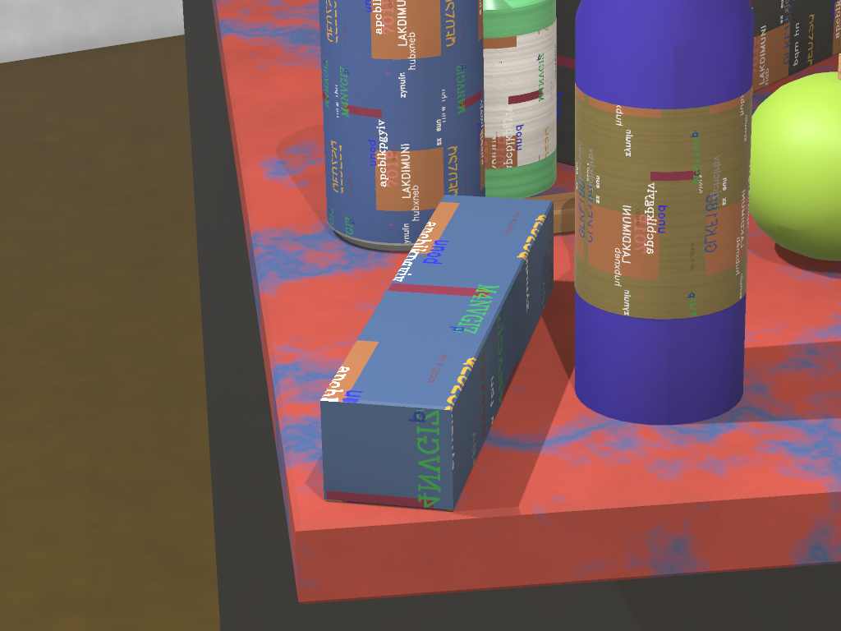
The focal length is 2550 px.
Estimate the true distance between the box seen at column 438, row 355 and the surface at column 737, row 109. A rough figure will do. 13 cm
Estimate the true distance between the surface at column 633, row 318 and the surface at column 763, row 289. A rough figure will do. 14 cm
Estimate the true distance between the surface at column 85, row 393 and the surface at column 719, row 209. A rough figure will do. 237 cm
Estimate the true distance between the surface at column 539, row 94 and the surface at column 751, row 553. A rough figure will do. 30 cm
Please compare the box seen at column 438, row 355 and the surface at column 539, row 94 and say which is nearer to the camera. the box seen at column 438, row 355
